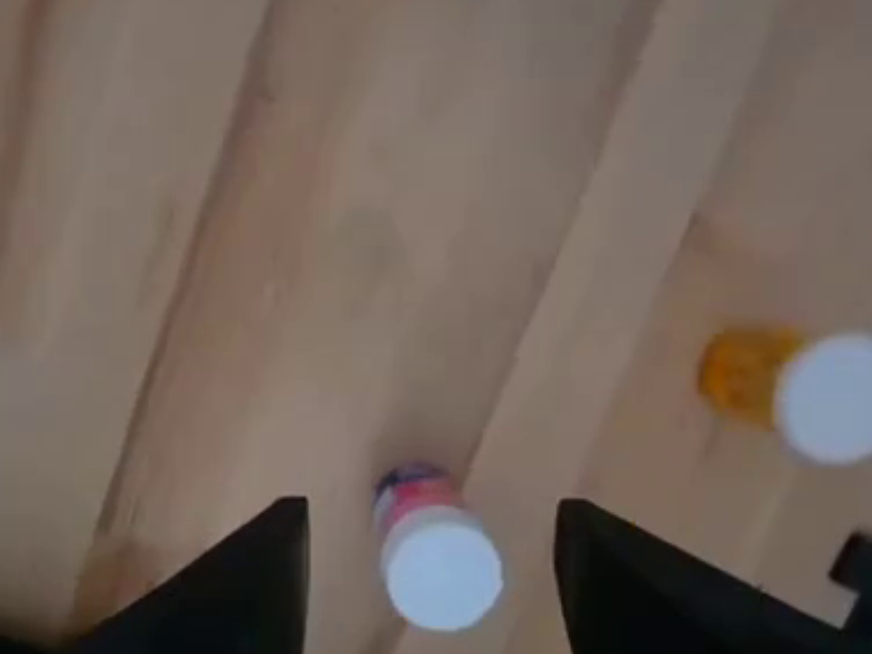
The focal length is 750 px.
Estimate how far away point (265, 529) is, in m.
0.092
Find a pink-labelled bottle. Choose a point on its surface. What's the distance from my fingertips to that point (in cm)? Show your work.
Where the fingertips would meet: at (446, 541), depth ≈ 11.0 cm
Pink-labelled bottle: at (441, 555), depth ≈ 24.3 cm
Forward = object depth - fingertip depth = 24.3 - 11.0 = 13.3 cm
Right of the fingertips ≈ 1.1 cm
Down from the fingertips ≈ 2.8 cm
Distance = sqrt(forward^2 + right^2 + down^2) = sqrt(13.3^2 + 1.1^2 + 2.8^2) = 13.6 cm
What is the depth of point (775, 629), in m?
0.068
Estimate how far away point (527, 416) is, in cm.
31.8
